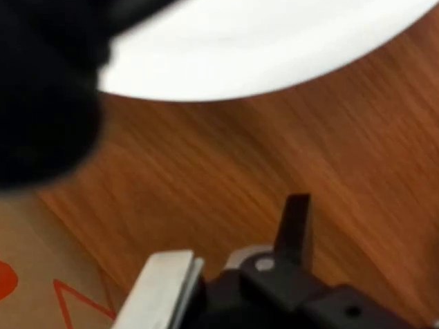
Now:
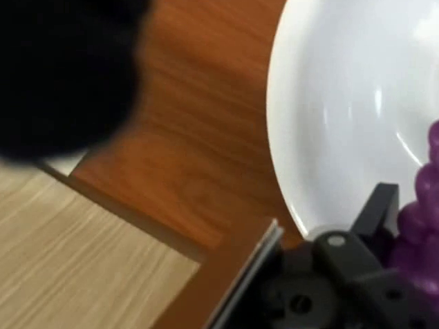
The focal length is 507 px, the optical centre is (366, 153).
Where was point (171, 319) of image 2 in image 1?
on the gripper
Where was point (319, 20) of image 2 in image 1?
out of view
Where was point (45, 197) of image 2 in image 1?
out of view
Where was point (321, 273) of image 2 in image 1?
on the gripper
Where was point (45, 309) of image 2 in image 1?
out of view
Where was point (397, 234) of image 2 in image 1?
on the gripper
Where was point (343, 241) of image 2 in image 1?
on the gripper
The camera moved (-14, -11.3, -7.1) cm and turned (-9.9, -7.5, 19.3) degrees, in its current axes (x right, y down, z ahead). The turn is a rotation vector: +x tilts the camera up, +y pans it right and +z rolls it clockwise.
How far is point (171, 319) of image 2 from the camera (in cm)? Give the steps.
Match in image 1: it moves with the camera, so can't triangulate
Depth by eye ≈ 9.3 cm
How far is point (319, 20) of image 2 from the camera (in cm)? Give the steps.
Match in image 1: out of view, so can't triangulate
Depth by eye ≈ 20.5 cm
